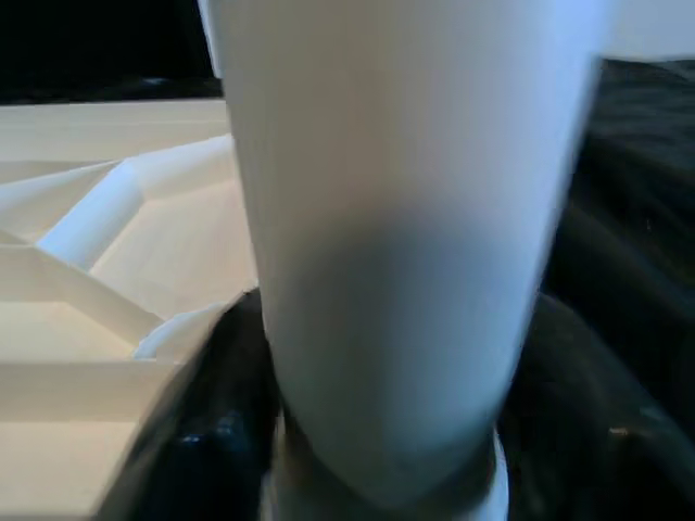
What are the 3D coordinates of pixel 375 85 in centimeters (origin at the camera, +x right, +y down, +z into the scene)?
(0.3, -1.8, 4.6)

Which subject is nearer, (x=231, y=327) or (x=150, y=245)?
(x=231, y=327)

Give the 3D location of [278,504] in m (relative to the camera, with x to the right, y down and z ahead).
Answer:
(-0.011, 0.040, 0.070)

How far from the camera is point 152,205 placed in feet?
0.885

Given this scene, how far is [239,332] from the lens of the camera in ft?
0.220

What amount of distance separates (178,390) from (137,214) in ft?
0.750

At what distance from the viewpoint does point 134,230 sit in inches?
9.84

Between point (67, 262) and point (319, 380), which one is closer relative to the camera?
point (319, 380)

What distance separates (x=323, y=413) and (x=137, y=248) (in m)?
0.213

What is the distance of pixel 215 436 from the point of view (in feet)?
0.182

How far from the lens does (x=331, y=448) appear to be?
2.38 inches

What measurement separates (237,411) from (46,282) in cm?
18.8

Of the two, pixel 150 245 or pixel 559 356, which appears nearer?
pixel 559 356

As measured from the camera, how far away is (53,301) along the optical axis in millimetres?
198

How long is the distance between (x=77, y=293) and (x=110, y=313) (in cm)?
2.2

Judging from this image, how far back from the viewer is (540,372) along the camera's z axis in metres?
0.059

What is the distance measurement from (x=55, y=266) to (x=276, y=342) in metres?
0.183

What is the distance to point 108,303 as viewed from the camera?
189mm

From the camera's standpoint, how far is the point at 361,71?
0.151 feet

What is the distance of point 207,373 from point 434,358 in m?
0.032

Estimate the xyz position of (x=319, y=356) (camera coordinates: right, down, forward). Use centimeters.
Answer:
(-0.4, 1.3, 5.5)
